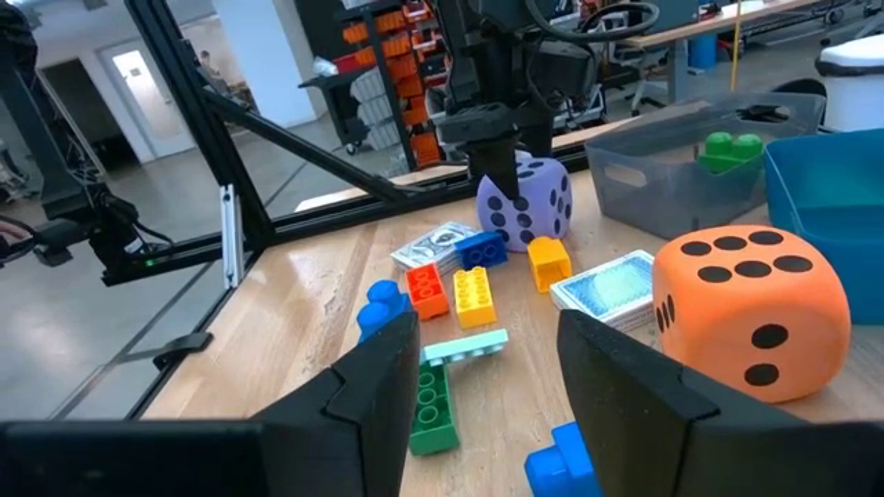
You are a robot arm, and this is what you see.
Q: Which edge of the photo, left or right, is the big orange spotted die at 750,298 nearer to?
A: right
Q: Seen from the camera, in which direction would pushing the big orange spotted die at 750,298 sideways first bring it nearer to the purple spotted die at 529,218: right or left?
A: left
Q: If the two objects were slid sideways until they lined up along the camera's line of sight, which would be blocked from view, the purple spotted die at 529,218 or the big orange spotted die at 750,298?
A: the purple spotted die
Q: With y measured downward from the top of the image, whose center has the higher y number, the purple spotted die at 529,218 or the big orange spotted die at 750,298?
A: the big orange spotted die
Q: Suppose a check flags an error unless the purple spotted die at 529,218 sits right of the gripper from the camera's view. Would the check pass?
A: yes
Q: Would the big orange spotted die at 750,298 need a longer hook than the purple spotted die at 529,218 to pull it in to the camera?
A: no
